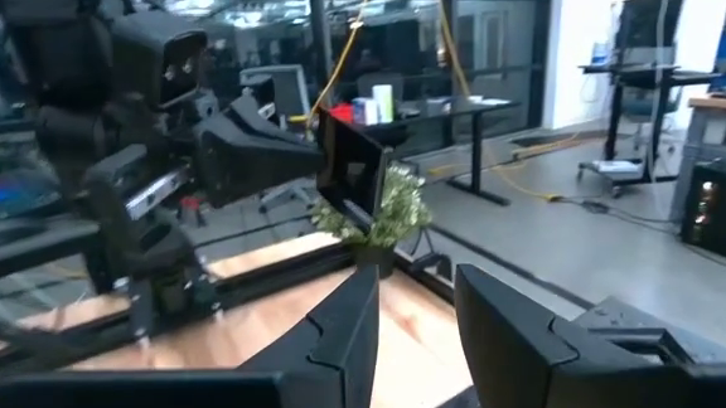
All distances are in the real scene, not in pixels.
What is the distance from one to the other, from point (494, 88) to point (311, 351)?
16.567ft

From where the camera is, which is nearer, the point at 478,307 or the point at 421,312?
the point at 478,307

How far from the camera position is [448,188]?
368.4cm

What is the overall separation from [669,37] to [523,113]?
2288 millimetres

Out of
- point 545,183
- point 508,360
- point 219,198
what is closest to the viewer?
point 508,360

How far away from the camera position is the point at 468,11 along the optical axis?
4.282 meters

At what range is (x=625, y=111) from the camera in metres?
3.394

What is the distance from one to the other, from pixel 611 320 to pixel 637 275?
2241mm

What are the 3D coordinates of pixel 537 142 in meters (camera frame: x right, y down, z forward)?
(2.033, -0.711, 4.657)

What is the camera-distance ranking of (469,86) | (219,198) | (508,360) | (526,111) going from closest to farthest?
(508,360) → (219,198) → (469,86) → (526,111)

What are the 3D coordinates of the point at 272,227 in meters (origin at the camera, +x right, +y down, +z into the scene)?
(-0.684, 0.179, 3.172)

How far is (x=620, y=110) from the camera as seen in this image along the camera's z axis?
3350 millimetres

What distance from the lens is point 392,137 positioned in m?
3.863

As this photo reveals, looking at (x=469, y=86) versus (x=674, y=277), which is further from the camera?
(x=469, y=86)

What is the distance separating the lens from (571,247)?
2.495m

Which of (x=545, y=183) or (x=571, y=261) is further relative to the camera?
(x=545, y=183)

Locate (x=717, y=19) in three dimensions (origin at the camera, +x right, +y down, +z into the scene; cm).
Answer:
(392.3, -204.5, 430.8)

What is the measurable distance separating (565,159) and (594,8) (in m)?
1.798

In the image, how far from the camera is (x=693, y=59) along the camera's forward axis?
438.4 cm

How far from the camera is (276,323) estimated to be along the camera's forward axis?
24.88 inches

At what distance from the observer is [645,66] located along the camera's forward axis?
280.8 centimetres

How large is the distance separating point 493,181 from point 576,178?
742mm

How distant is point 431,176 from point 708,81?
2.205 metres
